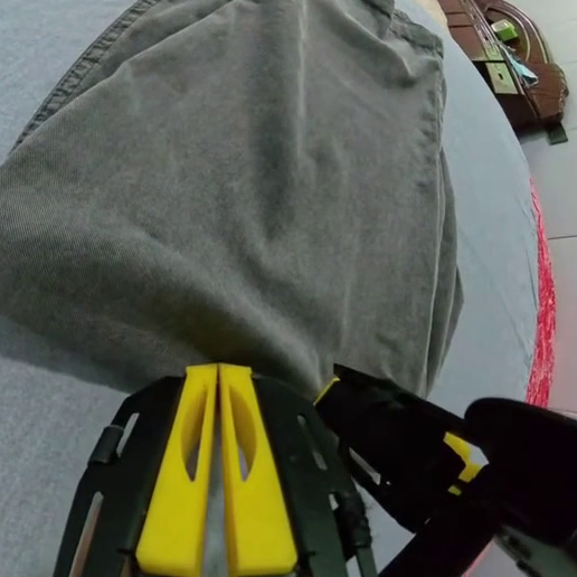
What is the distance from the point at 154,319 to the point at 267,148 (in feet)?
0.61

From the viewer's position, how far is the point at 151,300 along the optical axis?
17.8 centimetres

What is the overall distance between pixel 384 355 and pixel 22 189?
1.055ft

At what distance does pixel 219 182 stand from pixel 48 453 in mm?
238

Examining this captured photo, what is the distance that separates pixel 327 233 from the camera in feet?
0.99

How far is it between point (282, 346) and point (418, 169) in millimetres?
299

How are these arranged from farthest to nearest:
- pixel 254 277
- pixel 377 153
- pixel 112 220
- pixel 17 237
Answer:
pixel 377 153 → pixel 254 277 → pixel 112 220 → pixel 17 237

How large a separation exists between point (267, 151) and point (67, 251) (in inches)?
7.58

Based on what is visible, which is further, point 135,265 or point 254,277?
point 254,277

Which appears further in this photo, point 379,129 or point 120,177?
point 379,129

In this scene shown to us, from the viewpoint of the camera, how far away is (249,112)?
275 millimetres

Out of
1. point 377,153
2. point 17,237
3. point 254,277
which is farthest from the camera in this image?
point 377,153

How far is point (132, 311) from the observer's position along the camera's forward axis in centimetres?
17.3

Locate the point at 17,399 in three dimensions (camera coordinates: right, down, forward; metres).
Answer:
(-0.173, 0.062, 0.142)

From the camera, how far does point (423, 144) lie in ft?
1.31

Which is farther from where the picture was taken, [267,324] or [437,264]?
[437,264]

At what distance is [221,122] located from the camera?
25.7cm

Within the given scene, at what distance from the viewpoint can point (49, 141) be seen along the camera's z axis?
14.5cm

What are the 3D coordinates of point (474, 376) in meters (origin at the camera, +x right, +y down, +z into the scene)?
(0.328, 0.127, 0.494)

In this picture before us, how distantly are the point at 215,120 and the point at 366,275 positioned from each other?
0.645ft

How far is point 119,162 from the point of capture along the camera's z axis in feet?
0.61

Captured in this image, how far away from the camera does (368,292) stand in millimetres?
315

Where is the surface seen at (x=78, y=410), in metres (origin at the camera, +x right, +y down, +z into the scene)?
(-0.138, 0.076, 0.165)
